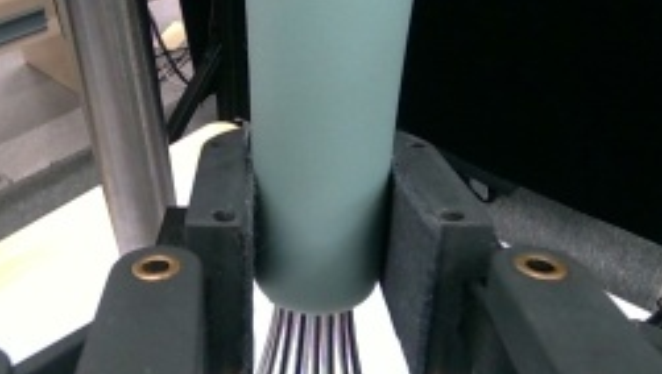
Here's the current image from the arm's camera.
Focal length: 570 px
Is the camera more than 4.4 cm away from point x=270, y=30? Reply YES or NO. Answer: YES
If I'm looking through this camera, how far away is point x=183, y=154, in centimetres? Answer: about 59.2 cm
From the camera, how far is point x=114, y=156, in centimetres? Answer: about 13.0 cm
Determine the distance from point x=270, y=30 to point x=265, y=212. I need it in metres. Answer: about 0.030 m
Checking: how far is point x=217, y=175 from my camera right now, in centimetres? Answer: about 9.1 cm
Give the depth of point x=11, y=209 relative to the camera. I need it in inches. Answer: about 54.8 in
